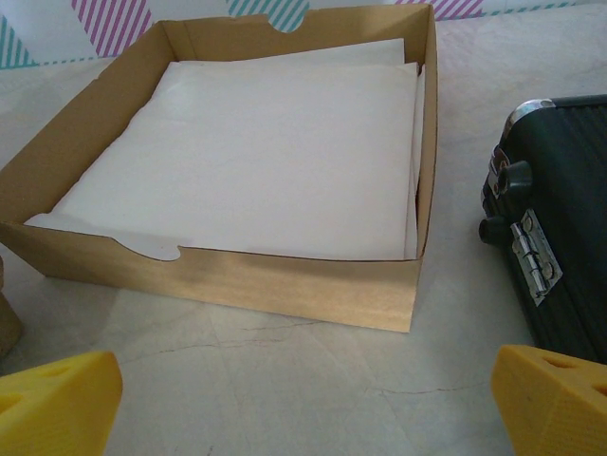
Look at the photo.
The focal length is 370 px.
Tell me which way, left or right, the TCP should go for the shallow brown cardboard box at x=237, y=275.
Relative to the end effector, the shallow brown cardboard box at x=237, y=275 falls on the left.
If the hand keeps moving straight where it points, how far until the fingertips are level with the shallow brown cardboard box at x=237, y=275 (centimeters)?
The approach depth from the fingertips to the shallow brown cardboard box at x=237, y=275 is about 6.1 centimeters.
